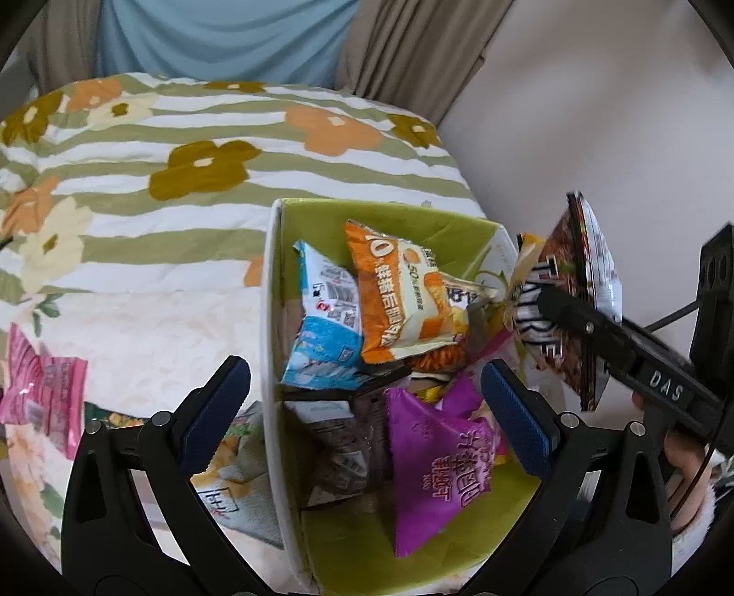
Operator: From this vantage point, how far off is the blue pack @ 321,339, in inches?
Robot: It's roughly 8.7 in from the lens.
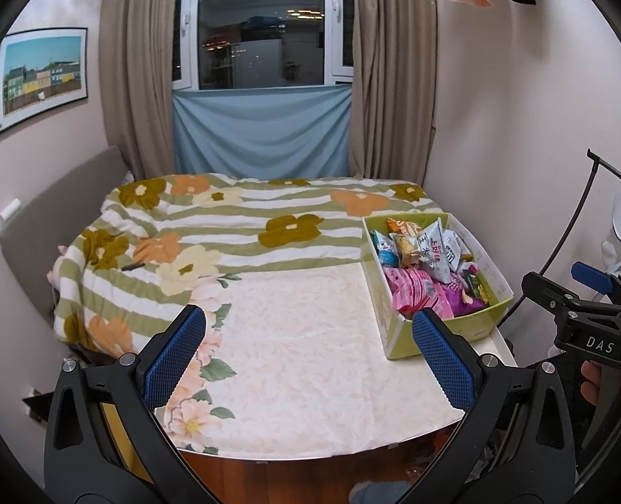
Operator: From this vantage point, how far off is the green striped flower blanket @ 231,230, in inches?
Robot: It's roughly 42.6 in from the lens.
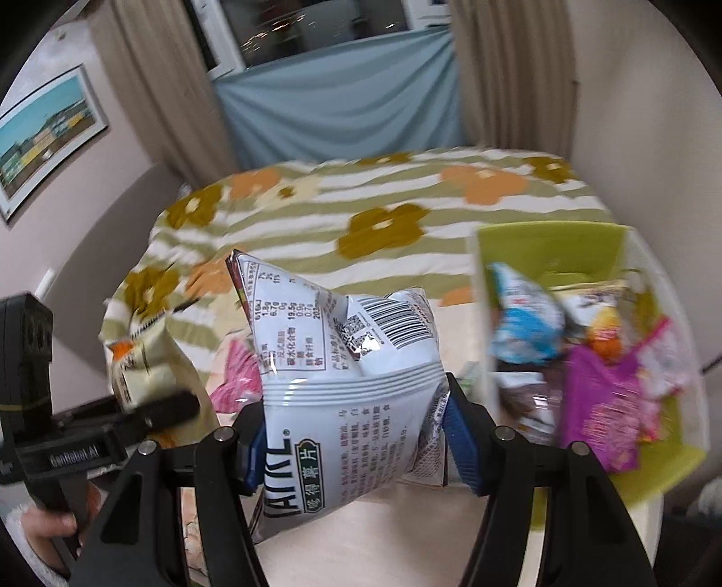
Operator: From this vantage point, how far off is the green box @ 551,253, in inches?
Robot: It's roughly 11.9 in from the lens.
